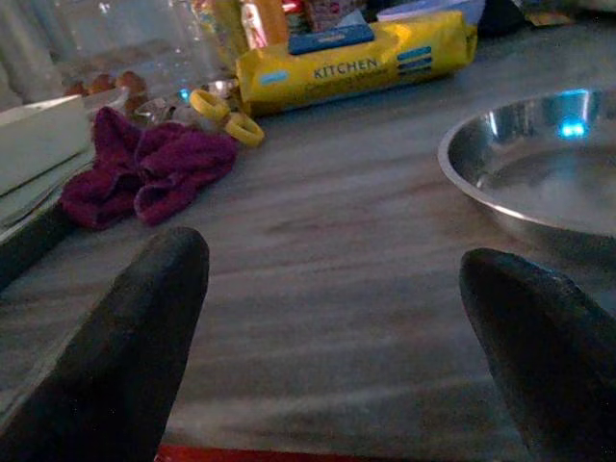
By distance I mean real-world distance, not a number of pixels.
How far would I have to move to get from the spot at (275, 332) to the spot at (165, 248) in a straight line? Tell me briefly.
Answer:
The distance is about 8.1 centimeters.
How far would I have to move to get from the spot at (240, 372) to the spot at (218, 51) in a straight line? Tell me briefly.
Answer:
The distance is about 62.9 centimeters.
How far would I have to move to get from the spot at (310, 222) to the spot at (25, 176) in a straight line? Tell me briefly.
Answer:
The distance is about 25.6 centimeters.
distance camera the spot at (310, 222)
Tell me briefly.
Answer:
The spot at (310, 222) sits about 21.6 centimeters away.
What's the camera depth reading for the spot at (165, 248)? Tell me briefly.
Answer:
It's roughly 8.3 centimeters from the lens.
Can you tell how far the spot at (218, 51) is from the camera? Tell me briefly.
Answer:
It's about 64.8 centimeters away.
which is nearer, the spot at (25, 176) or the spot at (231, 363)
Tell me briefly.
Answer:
the spot at (231, 363)
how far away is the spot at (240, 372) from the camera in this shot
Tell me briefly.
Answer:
I'd estimate 14.1 centimeters.
